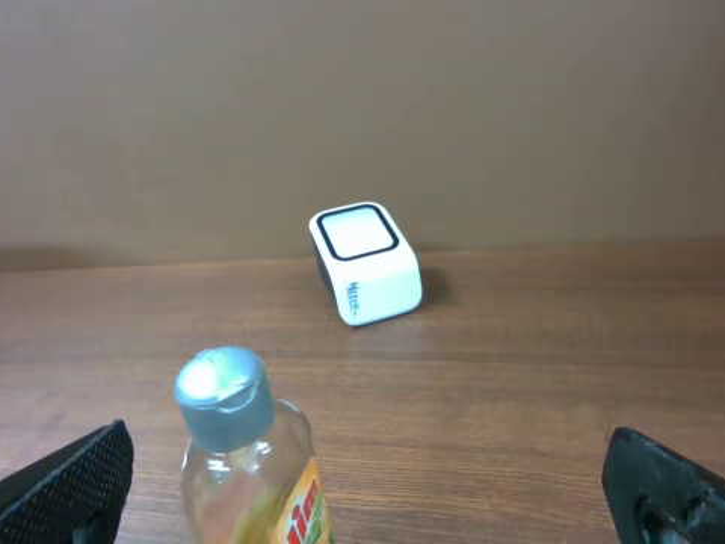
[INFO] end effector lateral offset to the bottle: Left: 4.1 centimetres.
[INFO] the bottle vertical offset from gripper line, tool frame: Down: 7.7 centimetres.
